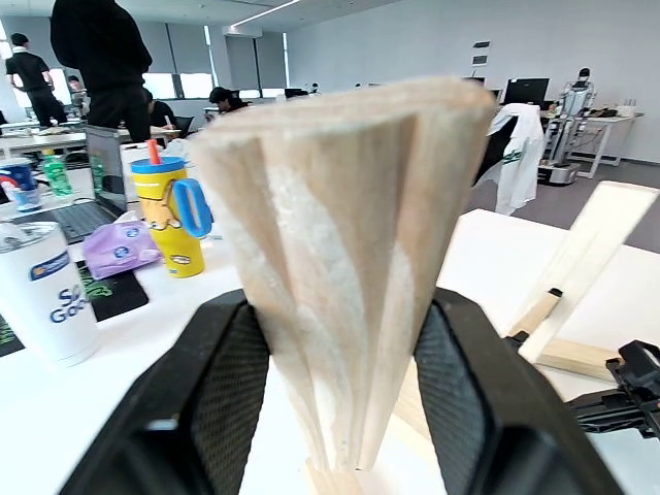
the surface at <467, 170> or the surface at <565, 272> nearer to camera
Answer: surface at <467, 170>
closest to cam between the surface at <415, 261> and the surface at <618, 196>?
Answer: surface at <415, 261>
quick q: the surface at <443, 299> under 100 mm from the cam? Yes or no?
Answer: Yes
what depth is the surface at <41, 227> at
(in millimeters) Roughly is fine. Number only.
Answer: 367
Depth estimate for the surface at <64, 396>, please. (in millimeters) Roughly is fine. Number only.
Answer: 354
